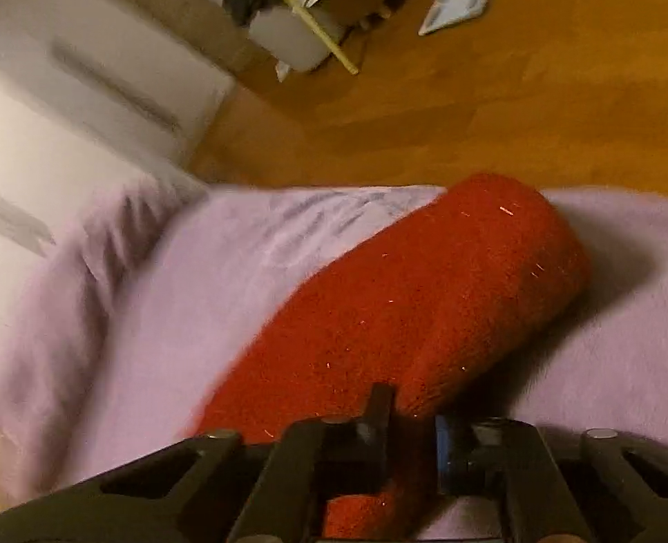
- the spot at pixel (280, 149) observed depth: 201.5 centimeters.
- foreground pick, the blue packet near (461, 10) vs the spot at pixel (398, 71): No blue packet in this image.
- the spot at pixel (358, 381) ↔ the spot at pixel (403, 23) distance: 177.6 centimeters.
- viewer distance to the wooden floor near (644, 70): 76.6 centimeters.
